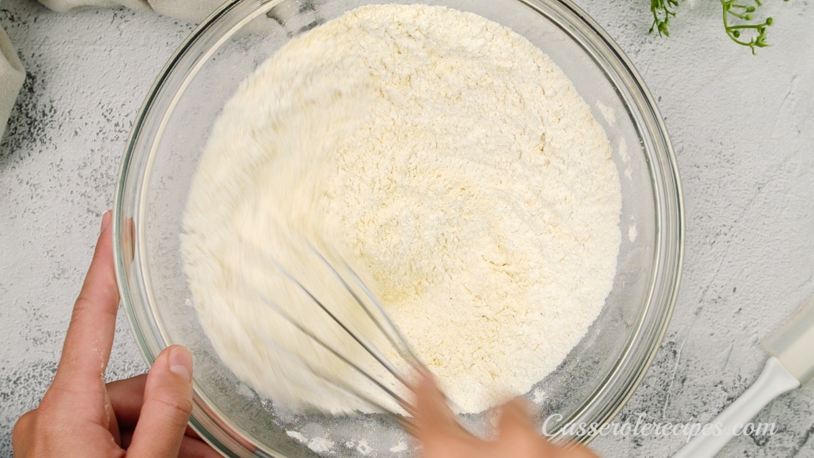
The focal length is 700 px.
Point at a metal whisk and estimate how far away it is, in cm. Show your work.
Position in the image: (357, 336)
Opposite edges: (287, 237), (414, 429)
Apparent span = √((414 - 287)² + (429 - 237)²) = 230 px
Actual span ≈ 10.5 cm
Distance from the camera = focal length × actual span / apparent span = 700 × 10.5 / 230 = 32.0 cm
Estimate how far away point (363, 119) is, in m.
0.312
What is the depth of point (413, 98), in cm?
31.0
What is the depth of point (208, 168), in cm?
31.4
